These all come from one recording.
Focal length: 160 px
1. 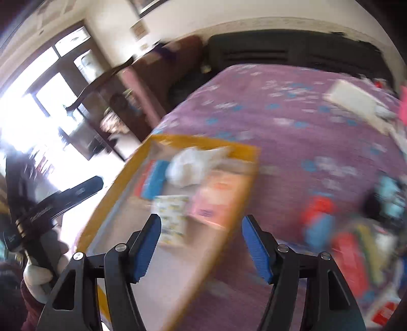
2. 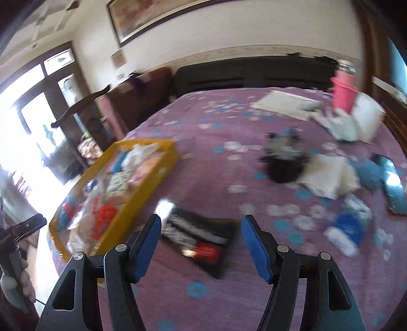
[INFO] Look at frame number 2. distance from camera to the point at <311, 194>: 0.194 m.
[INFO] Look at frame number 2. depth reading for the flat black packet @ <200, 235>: 0.159 m.
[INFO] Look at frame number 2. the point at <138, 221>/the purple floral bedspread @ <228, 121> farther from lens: The purple floral bedspread @ <228, 121>.
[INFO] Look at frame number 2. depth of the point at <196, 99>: 0.630 m.
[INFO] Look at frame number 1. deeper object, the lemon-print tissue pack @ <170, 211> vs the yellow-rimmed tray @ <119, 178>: The yellow-rimmed tray.
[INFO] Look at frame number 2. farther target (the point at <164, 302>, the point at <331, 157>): The point at <331, 157>.
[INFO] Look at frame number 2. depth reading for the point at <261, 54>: 1.150 m.
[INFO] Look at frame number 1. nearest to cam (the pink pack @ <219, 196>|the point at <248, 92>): The pink pack @ <219, 196>.
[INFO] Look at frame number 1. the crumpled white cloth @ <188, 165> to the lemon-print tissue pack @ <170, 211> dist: 0.075 m.
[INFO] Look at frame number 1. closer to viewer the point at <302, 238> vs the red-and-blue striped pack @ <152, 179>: The point at <302, 238>.
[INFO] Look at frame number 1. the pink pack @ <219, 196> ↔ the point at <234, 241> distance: 0.062 m.
